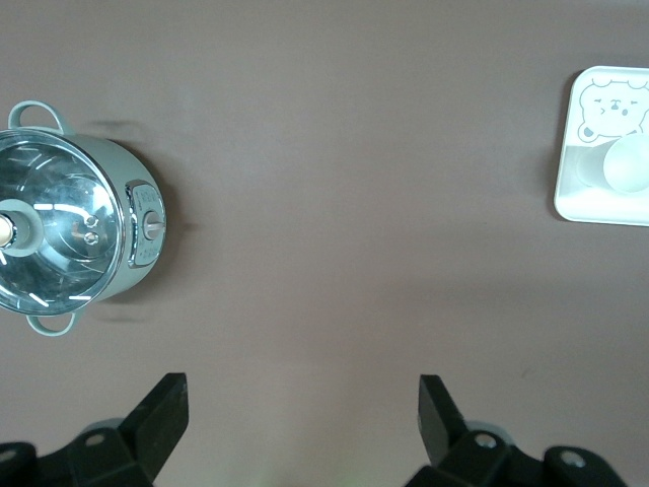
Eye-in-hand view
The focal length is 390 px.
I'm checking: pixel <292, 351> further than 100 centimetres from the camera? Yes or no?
No.

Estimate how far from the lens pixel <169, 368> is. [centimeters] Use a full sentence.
Relative to the camera, pixel <169, 368> sits at a depth of 66.8 centimetres.

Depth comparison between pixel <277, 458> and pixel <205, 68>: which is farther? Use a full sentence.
Of pixel <277, 458> and pixel <205, 68>, the more remote from the camera is pixel <277, 458>.

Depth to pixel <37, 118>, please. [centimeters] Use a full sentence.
Pixel <37, 118> appears at a camera distance of 60.8 centimetres.

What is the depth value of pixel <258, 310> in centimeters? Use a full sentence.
The depth at pixel <258, 310> is 64.4 centimetres.

